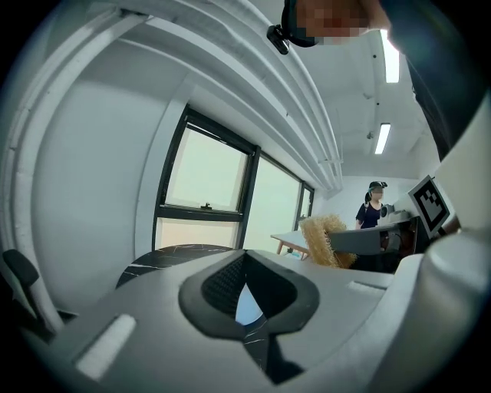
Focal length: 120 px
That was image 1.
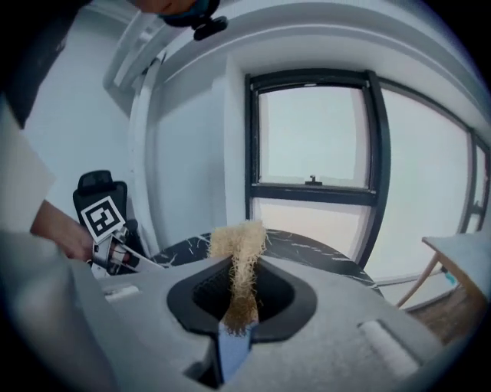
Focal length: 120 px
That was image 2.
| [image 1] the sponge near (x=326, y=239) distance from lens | 0.12 meters |
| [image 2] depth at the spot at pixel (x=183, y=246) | 0.46 meters |
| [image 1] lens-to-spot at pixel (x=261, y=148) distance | 1.40 meters |
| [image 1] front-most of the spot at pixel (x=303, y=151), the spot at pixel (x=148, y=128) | the spot at pixel (x=148, y=128) |
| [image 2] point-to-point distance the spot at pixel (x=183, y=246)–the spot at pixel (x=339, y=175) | 1.01 meters |
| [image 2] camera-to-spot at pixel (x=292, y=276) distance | 0.06 meters |
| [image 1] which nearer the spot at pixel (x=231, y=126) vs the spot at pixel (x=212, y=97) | the spot at pixel (x=212, y=97) |
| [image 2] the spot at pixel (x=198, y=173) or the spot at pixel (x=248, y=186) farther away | the spot at pixel (x=248, y=186) |
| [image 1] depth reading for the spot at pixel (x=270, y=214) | 1.74 meters |
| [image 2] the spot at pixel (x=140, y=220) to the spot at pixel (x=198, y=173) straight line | 0.62 meters |
